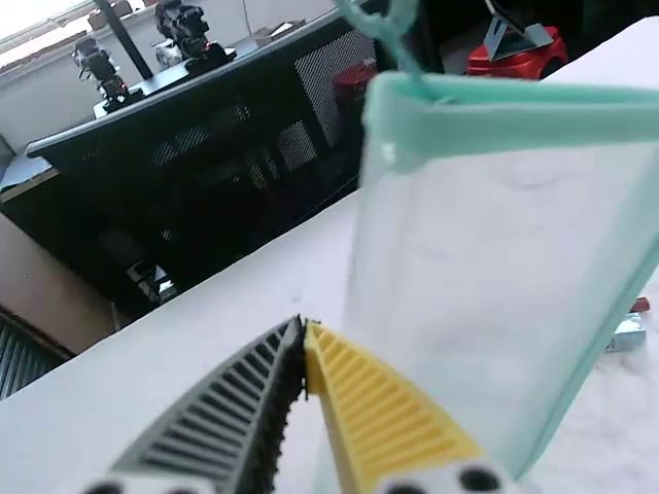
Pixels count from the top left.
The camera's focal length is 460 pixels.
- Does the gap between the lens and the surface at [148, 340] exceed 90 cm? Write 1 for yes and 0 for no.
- 0
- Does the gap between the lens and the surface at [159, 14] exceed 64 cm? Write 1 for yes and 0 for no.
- 1
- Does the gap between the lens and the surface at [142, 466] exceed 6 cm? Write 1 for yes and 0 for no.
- 1
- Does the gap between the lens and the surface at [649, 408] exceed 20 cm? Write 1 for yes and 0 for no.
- 1
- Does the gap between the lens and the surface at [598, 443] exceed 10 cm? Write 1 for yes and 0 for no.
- 1
